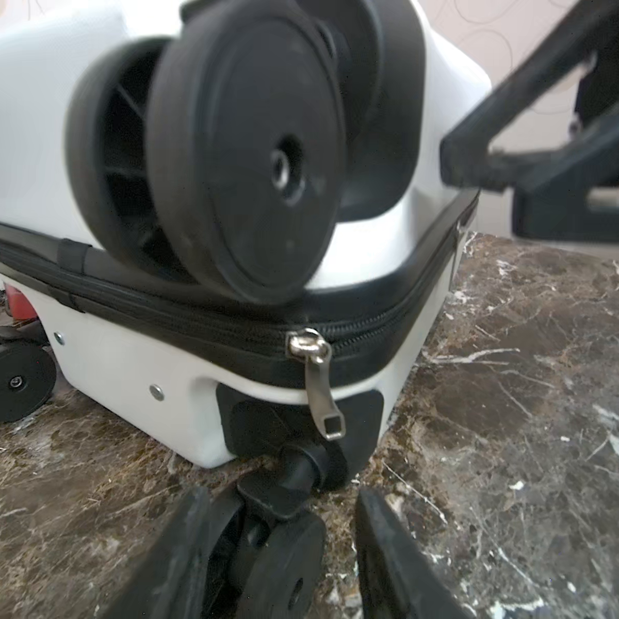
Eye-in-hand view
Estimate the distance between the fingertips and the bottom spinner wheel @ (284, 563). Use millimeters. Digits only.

54

